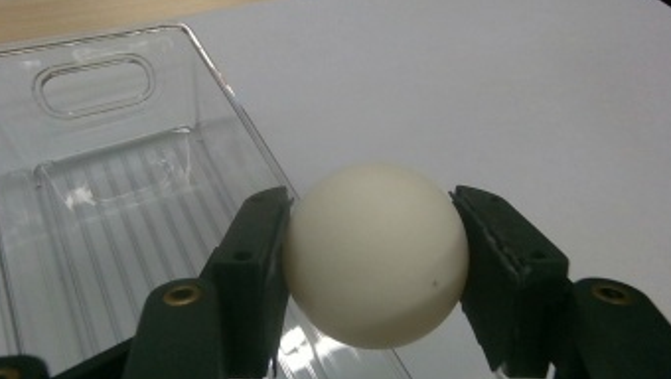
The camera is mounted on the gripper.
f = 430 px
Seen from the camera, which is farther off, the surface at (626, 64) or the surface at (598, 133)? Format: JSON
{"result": "surface at (626, 64)"}
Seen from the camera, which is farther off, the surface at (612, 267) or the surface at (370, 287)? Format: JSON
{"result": "surface at (612, 267)"}
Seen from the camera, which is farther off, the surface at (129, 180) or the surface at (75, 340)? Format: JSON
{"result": "surface at (129, 180)"}
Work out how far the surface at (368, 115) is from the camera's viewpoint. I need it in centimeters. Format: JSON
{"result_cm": 31}
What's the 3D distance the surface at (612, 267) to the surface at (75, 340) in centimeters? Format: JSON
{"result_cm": 30}
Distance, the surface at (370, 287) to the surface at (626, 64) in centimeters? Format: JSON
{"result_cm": 46}
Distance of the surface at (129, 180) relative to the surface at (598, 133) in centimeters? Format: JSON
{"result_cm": 35}
